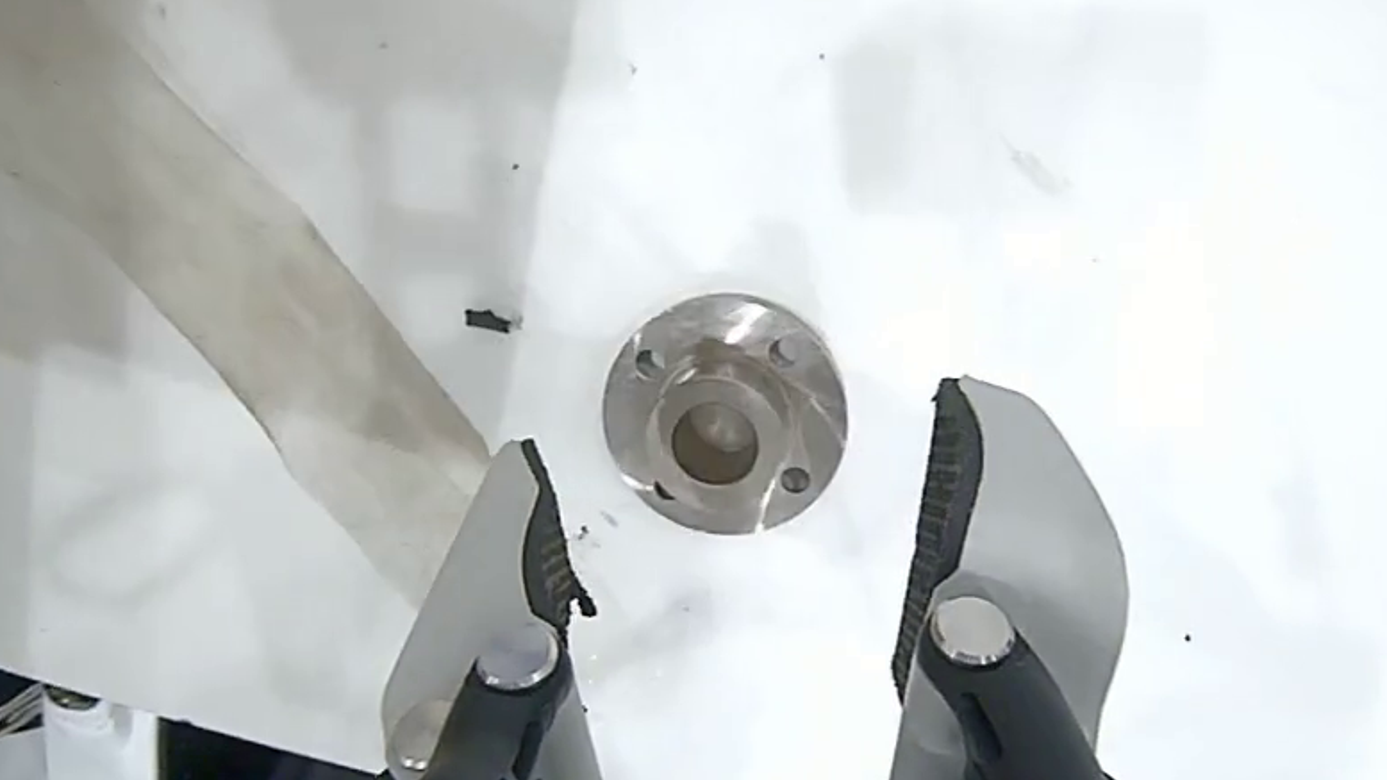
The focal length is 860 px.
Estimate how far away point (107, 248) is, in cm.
20.1
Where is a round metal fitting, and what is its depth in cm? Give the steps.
Position in the image: (722, 413)
Edges: (672, 307), (779, 522)
Apparent size = sqrt((779 - 672)^2 + (522 - 307)^2) = 240 px
Actual size ≈ 5.5 cm
Distance = focal length * actual size / apparent size = 860 * 5.5 / 240 = 19.7 cm
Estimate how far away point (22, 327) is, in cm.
20.9
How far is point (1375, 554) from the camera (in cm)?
19.9
